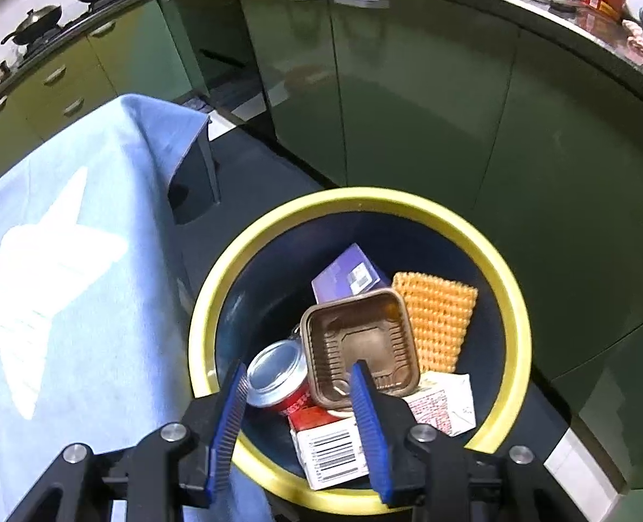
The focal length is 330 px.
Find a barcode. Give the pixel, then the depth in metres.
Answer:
(333, 448), 0.159 metres

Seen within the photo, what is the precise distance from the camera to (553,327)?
0.583 m

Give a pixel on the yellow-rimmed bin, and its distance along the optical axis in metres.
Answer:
(512, 281), 0.208 metres

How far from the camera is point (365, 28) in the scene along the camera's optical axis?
525mm

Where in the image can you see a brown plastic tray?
[360, 345]

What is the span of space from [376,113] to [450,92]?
225 mm

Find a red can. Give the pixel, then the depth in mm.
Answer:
(279, 378), 213 mm

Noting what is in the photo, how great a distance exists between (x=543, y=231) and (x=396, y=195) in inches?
16.14

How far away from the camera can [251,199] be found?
1.194 m

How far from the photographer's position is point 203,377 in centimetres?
19.1

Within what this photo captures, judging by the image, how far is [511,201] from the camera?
526mm

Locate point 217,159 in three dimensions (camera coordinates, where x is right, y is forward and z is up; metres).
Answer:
(-0.447, 1.358, 0.452)

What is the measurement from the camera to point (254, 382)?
22.3 cm

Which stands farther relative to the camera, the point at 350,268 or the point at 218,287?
the point at 350,268

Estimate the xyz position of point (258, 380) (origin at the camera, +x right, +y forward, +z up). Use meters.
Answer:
(-0.045, 0.223, -0.085)

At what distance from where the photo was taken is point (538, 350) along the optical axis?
0.666 metres

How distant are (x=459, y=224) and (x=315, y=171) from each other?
1.004m

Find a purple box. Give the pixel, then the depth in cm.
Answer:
[344,272], 27.0 cm

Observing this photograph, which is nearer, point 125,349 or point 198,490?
point 198,490

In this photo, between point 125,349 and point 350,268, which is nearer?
point 125,349

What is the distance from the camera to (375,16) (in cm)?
48.3

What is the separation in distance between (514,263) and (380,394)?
0.636m
